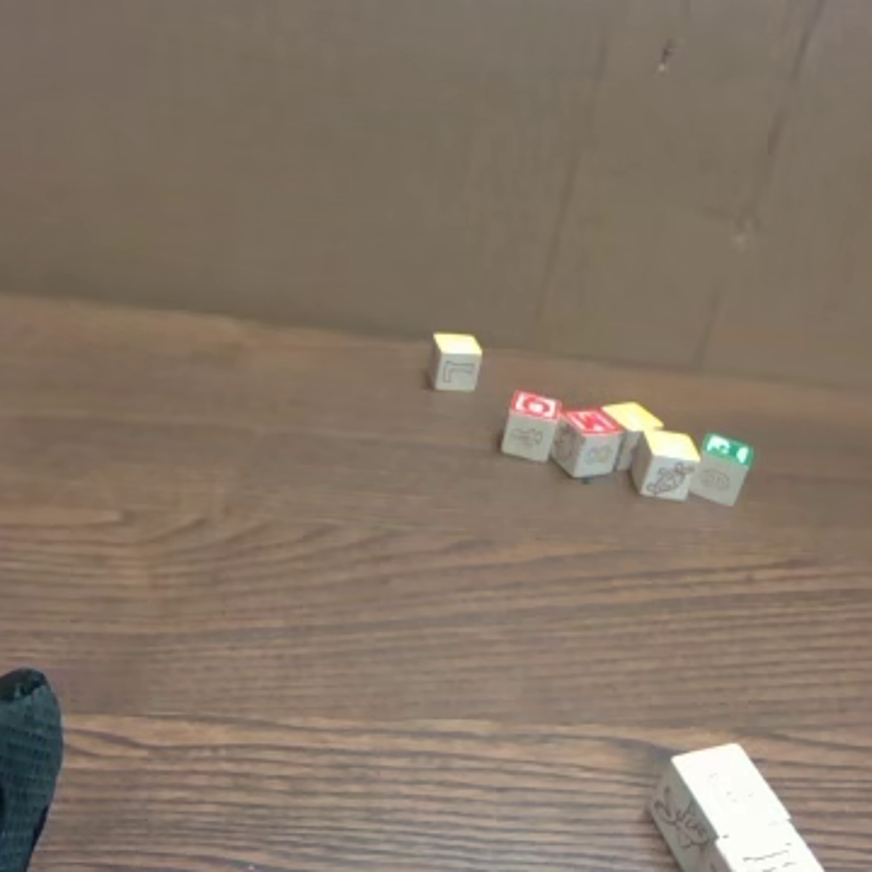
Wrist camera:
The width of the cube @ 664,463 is 36 millimetres.
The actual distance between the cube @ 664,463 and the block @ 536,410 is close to 82 millimetres.
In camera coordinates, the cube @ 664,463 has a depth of 461 millimetres.
